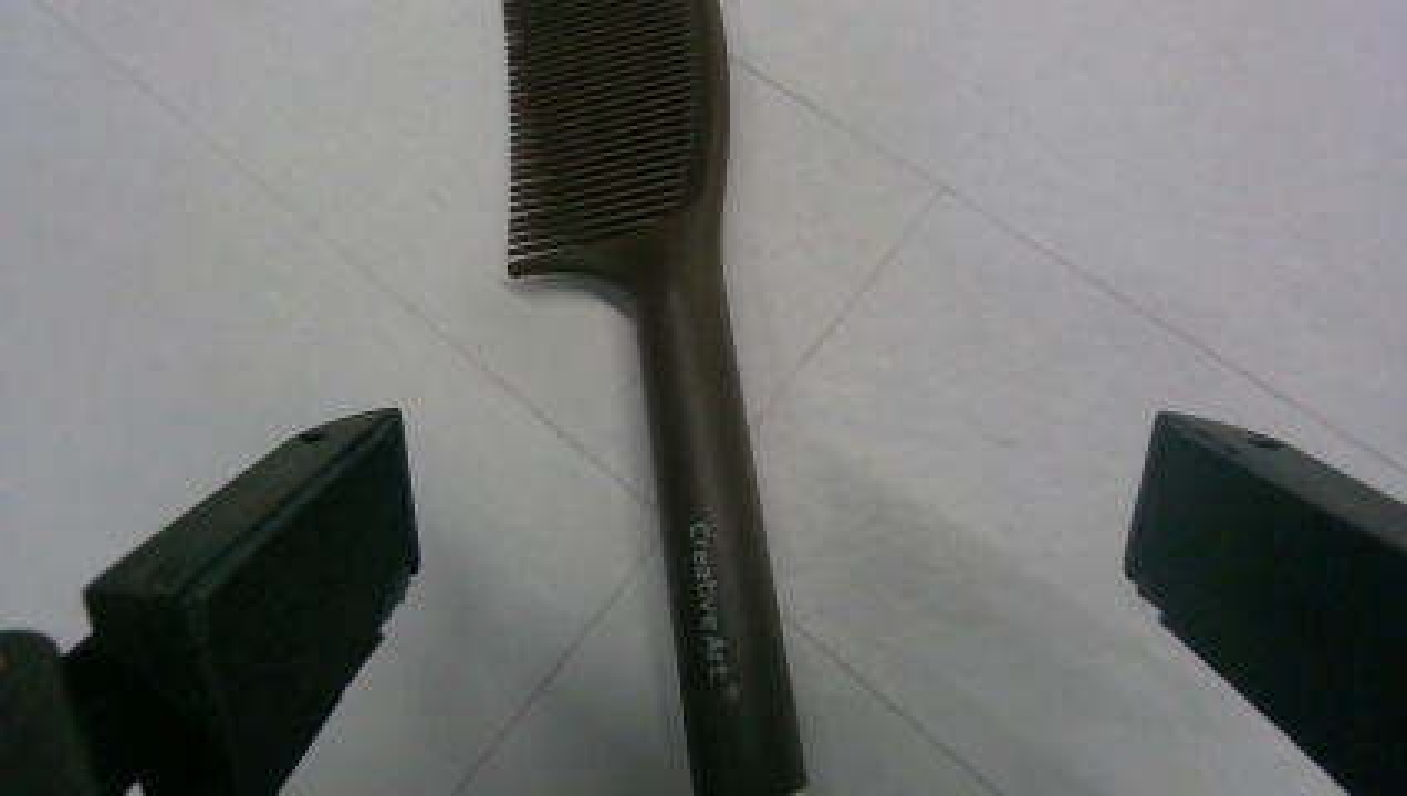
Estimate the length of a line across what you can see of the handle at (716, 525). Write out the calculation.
True size ≈ 1.8 cm
Endpoints: (664, 533), (763, 519)
Size in pixels = √((763 − 664)² + (533 − 519)²) = 100 px
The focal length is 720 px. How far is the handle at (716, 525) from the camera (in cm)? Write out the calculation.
Depth = focal length × true size / size in pixels = 720 × 1.8 / 100 = 13.0 cm
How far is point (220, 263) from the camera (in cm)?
16.9
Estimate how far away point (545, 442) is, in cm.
15.1
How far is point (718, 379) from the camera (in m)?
0.139
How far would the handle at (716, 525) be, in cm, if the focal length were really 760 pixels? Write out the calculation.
Depth = focal length × true size / size in pixels = 760 × 1.8 / 100 = 13.7 cm
